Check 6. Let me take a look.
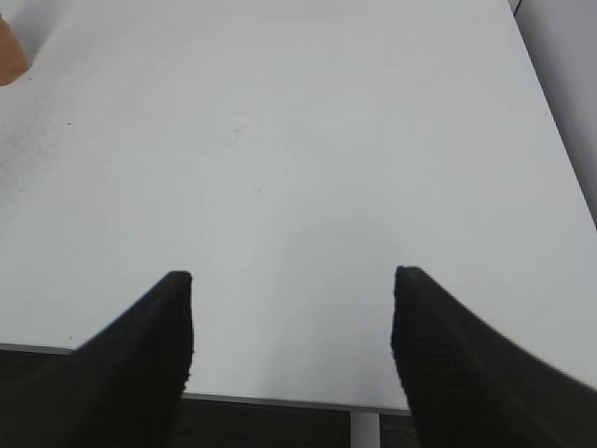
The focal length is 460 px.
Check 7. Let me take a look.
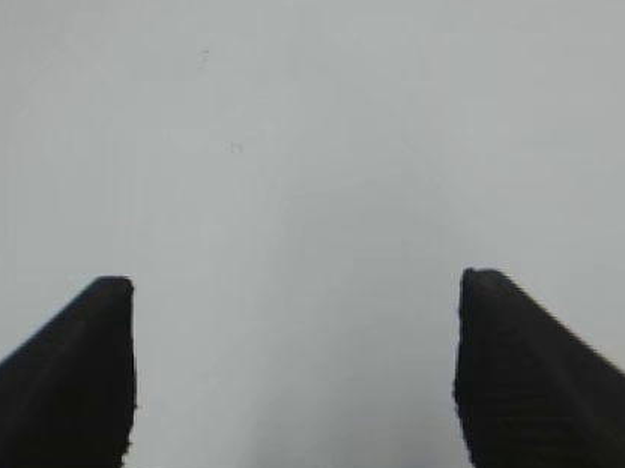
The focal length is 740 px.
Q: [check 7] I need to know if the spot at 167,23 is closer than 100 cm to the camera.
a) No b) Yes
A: b) Yes
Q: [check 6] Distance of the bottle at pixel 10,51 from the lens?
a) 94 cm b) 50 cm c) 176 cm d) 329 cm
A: b) 50 cm
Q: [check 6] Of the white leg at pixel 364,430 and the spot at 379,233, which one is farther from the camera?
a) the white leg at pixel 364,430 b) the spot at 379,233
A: b) the spot at 379,233
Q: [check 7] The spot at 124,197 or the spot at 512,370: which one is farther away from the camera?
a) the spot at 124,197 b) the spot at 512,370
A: a) the spot at 124,197
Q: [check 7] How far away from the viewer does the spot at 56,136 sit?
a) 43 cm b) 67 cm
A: a) 43 cm
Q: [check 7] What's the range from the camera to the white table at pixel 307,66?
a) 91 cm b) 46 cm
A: b) 46 cm
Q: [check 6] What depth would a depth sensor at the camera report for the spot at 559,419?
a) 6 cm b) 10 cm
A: a) 6 cm
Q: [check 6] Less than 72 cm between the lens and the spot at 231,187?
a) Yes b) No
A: a) Yes
